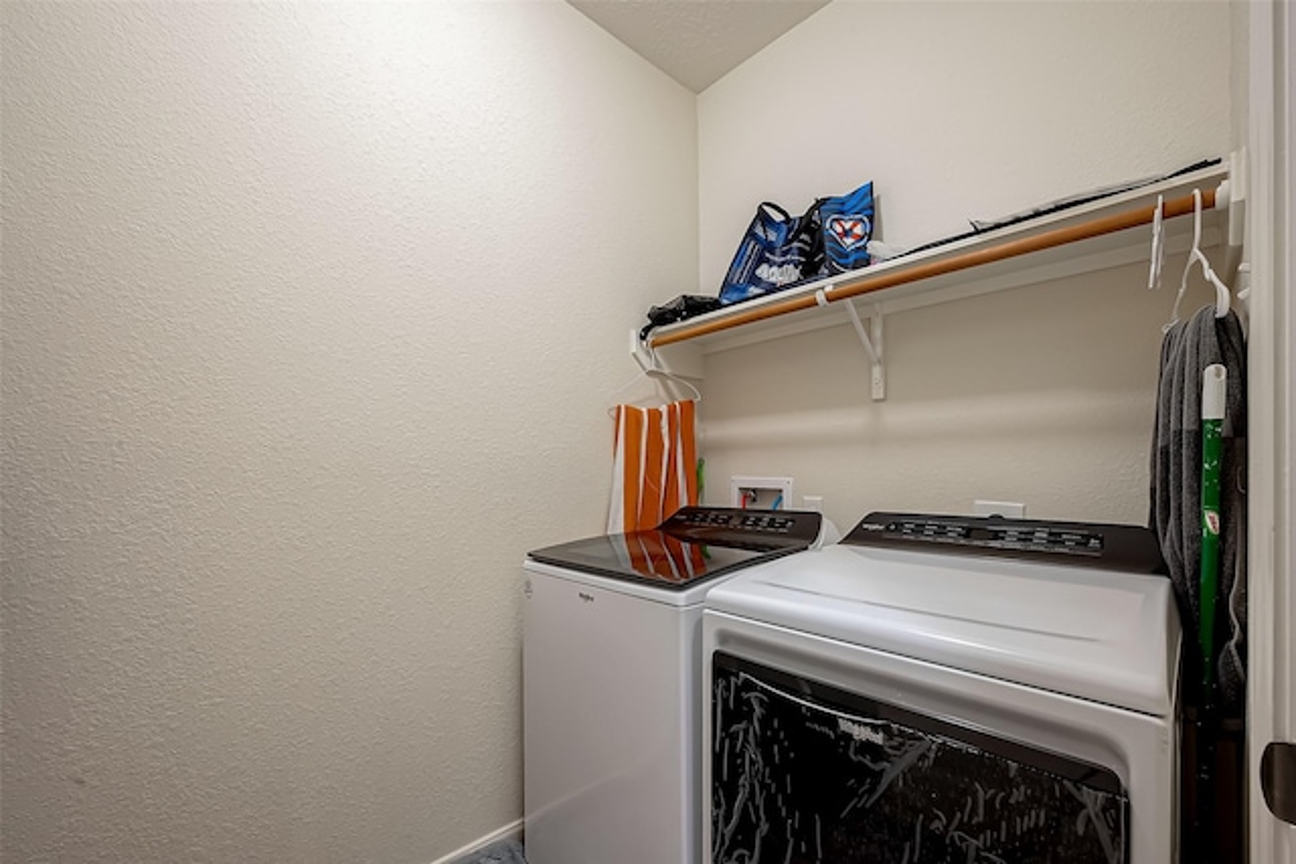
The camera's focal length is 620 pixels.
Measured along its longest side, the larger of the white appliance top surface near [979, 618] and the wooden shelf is the wooden shelf.
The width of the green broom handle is 26 mm.
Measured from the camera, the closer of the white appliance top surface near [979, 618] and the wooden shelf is the white appliance top surface.
